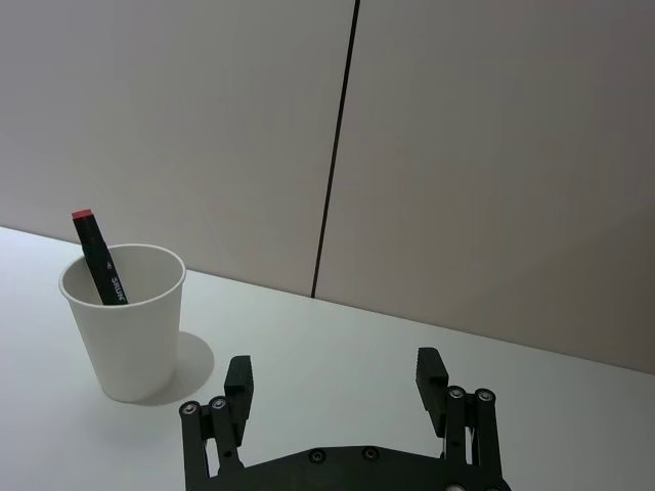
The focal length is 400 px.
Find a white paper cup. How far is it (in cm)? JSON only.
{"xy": [130, 340], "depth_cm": 29.5}
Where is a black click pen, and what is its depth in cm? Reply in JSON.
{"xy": [96, 253], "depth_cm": 31.7}
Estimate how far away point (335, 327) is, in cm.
46.5
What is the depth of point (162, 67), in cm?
40.9
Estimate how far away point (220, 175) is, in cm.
45.2
